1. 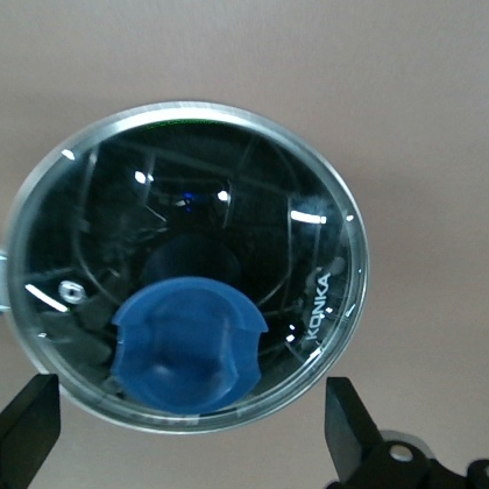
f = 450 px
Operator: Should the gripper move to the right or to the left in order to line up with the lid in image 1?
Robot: left
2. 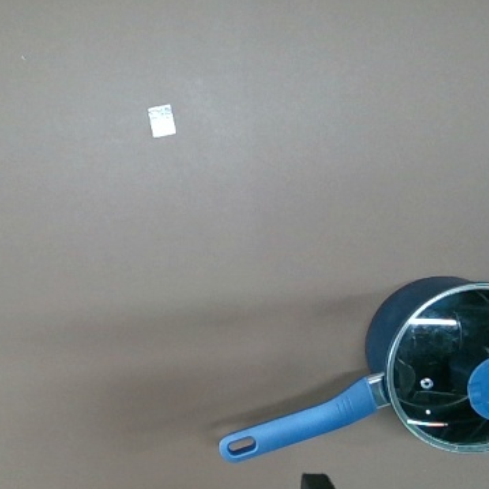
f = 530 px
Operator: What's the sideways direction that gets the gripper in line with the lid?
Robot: right
